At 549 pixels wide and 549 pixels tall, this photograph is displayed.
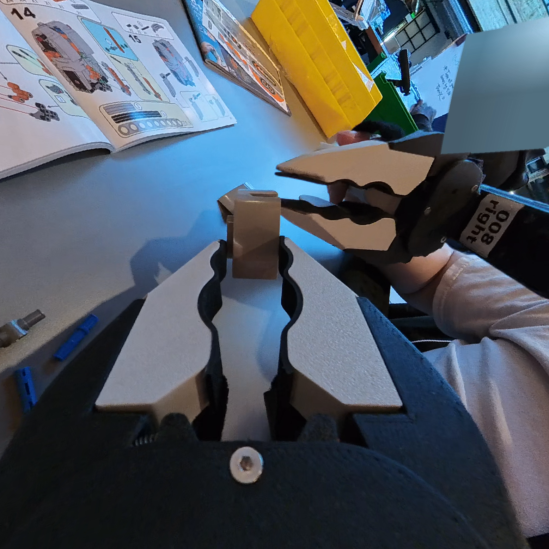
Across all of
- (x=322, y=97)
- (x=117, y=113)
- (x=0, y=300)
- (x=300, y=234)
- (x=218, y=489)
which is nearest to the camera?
(x=218, y=489)

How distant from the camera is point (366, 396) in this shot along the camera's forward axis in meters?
0.067

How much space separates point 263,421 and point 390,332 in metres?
0.148

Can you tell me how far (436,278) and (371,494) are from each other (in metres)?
0.443

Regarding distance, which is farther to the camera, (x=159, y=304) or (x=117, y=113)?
(x=117, y=113)

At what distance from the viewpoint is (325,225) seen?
0.568ft

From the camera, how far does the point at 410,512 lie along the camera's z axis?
4.7cm

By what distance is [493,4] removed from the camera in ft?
16.316

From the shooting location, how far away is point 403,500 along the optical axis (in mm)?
48

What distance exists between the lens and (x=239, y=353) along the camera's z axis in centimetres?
20.5

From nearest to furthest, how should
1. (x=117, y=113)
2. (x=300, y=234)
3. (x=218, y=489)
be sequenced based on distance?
(x=218, y=489) < (x=117, y=113) < (x=300, y=234)

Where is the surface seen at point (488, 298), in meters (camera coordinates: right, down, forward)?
(0.260, 0.029, 0.371)

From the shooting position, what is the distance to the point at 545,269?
0.172 m

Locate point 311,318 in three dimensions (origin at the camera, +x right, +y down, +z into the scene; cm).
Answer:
(1.1, 1.3, 8.8)

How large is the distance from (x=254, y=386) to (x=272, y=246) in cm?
11.2

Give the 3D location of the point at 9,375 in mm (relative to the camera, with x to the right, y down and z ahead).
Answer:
(-108, 41, 109)

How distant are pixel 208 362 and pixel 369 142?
153 millimetres

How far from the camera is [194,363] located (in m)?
0.072

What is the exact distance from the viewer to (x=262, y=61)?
0.459 m

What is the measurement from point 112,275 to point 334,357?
5.34 inches

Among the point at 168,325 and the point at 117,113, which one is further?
the point at 117,113

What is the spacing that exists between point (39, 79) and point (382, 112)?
83.6cm

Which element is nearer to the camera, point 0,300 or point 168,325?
point 168,325
